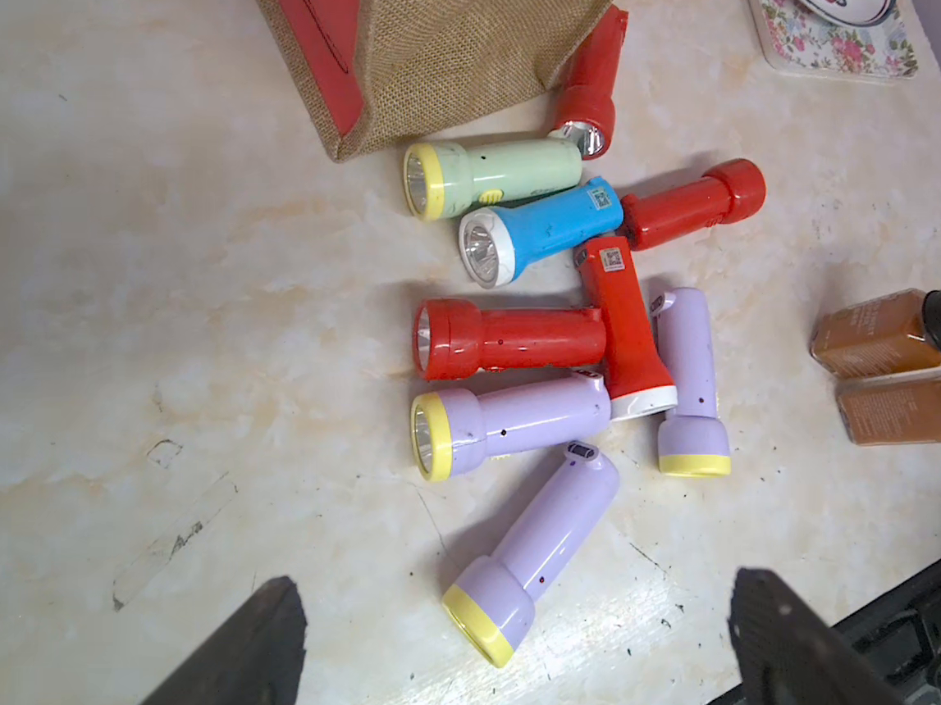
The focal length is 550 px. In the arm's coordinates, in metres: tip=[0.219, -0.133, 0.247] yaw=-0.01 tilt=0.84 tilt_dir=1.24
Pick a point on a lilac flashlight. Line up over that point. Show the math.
Lilac flashlight: pixel (504, 581)
Where the gripper would land: (373, 529)
Offset right in the picture ≈ 0.066 m
Offset up in the picture ≈ -0.023 m
Picture right, in the arm's axes = (cos(yaw), sin(yaw)) = (cos(-0.01), sin(-0.01)) = (1.000, -0.010)
Picture up, in the arm's axes = (-sin(yaw), cos(yaw)) = (0.010, 1.000)
Move = offset right · picture right + offset up · picture up = 0.066 · (1.000, -0.010) + (-0.023) · (0.010, 1.000) = (0.066, -0.024) m
New position = tip + move = (0.219, -0.133) + (0.066, -0.024) = (0.285, -0.157) m
Length of the move = √(0.066² + (-0.024)²) = 0.070 m
Lined up already (within 0.02 m)? 0.070 ≥ 0.02, so no
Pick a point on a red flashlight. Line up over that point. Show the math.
Red flashlight: pixel (712, 202)
Where the gripper would land: (373, 529)
Offset right in the picture ≈ 0.232 m
Offset up in the picture ≈ 0.213 m
Picture right, in the arm's axes = (cos(yaw), sin(yaw)) = (cos(-0.01), sin(-0.01)) = (1.000, -0.010)
Picture up, in the arm's axes = (-sin(yaw), cos(yaw)) = (0.010, 1.000)
Move = offset right · picture right + offset up · picture up = 0.232 · (1.000, -0.010) + 0.213 · (0.010, 1.000) = (0.234, 0.211) m
New position = tip + move = (0.219, -0.133) + (0.234, 0.211) = (0.453, 0.078) m
Length of the move = √(0.234² + 0.211²) = 0.315 m
Lined up already (within 0.02 m)? 0.315 ≥ 0.02, so no
